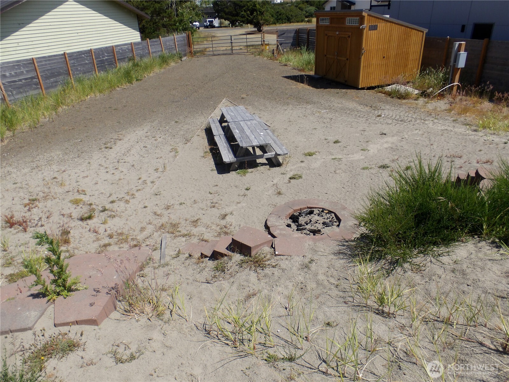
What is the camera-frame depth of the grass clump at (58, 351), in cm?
245.1
